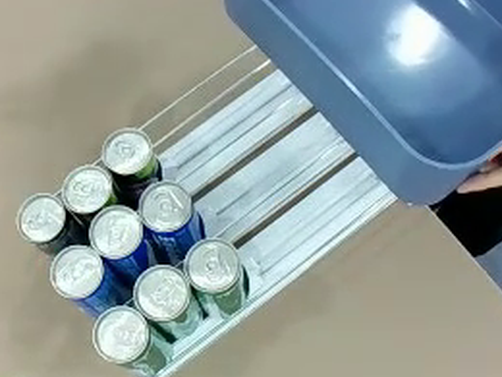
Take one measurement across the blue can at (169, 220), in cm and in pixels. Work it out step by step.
Real size: about 4.7 cm
Edge pixels: (151, 233), (193, 205)
Size in the image = sqrt((193 - 151)^2 + (233 - 205)^2) = 50 px
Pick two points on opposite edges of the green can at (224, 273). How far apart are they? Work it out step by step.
Real size: about 4.9 cm
Edge pixels: (194, 289), (242, 265)
Size in the image = sqrt((242 - 194)^2 + (289 - 265)^2) = 54 px
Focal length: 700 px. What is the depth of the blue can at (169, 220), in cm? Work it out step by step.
Distance from the camera = focal length * real size / size in the image = 700 * 4.7 / 50 = 65.8 cm
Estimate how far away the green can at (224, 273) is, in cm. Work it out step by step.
Distance from the camera = focal length * real size / size in the image = 700 * 4.9 / 54 = 63.5 cm
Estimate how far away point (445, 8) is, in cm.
56.7
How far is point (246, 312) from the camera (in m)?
0.75
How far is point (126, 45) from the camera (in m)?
0.89
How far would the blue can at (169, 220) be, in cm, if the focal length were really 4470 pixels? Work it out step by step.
Distance from the camera = focal length * real size / size in the image = 4470 * 4.7 / 50 = 420.2 cm
